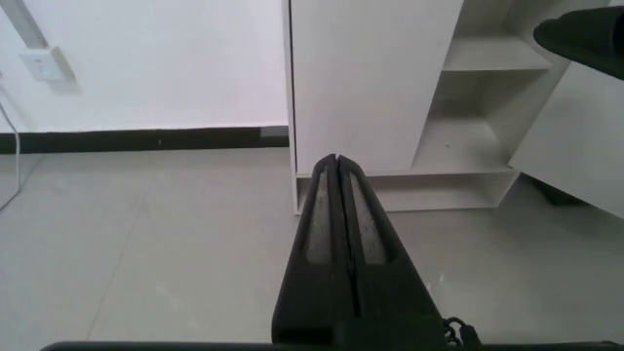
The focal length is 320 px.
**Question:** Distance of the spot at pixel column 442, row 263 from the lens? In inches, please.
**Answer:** 24.3 inches

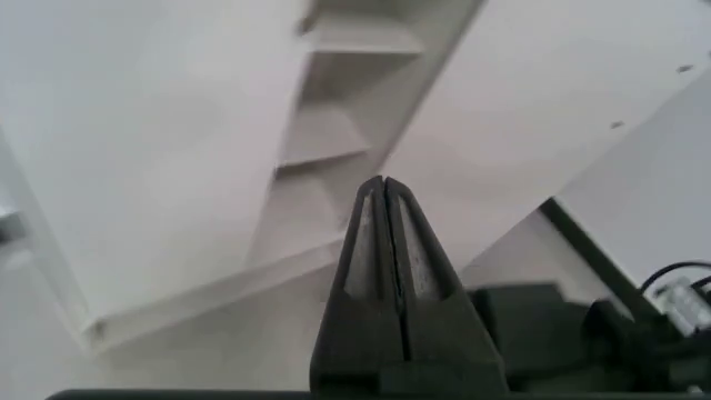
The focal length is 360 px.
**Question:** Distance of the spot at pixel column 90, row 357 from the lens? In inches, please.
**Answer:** 16.7 inches

